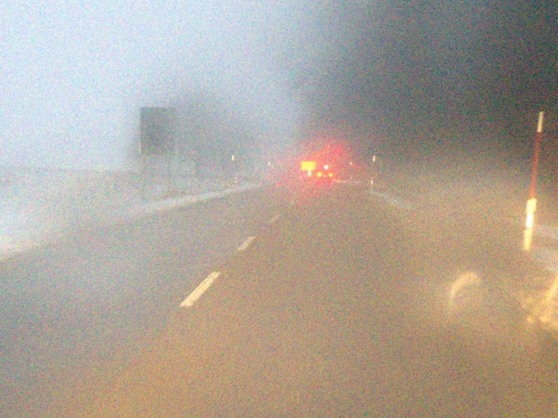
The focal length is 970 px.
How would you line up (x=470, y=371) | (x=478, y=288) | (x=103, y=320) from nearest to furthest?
1. (x=470, y=371)
2. (x=103, y=320)
3. (x=478, y=288)

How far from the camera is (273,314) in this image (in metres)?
9.54

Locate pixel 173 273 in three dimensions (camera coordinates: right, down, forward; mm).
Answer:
(-1359, 792, 12570)

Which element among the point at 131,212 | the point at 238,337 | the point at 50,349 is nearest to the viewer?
the point at 50,349

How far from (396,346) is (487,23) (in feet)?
64.1

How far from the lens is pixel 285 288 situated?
11.3 m

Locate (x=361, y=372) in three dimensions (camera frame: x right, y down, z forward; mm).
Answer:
(598, 1132, 7054)

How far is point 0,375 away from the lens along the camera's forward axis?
6.88 metres

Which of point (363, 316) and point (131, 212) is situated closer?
point (363, 316)

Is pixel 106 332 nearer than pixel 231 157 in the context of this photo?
Yes

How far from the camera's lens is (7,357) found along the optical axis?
24.1 feet

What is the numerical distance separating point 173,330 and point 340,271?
4794 millimetres

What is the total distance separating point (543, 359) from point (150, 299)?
4.57m

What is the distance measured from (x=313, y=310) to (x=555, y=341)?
2.48 meters

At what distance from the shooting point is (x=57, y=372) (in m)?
6.97

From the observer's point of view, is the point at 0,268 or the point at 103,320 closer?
the point at 103,320

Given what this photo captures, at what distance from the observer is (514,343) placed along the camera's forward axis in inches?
322

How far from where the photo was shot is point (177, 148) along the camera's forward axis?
4155 centimetres

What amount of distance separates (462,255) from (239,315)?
7.27 m

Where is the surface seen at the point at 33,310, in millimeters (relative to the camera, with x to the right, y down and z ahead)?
(-2408, 949, 9672)

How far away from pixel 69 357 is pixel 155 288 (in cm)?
369

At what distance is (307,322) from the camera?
907 cm

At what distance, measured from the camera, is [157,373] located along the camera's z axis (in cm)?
715
